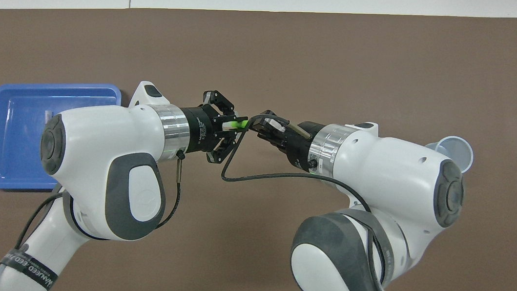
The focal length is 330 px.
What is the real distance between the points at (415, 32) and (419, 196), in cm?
73.0
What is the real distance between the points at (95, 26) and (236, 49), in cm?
39.4
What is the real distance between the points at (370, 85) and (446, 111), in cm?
21.3
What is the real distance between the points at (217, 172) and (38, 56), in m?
0.583
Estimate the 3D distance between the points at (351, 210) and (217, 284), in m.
0.555
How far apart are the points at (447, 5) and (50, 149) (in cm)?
101.2
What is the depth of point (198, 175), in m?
0.864
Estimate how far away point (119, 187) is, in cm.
40.5
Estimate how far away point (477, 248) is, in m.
0.848
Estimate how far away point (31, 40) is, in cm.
92.6
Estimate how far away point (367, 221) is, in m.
0.374
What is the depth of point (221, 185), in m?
0.859
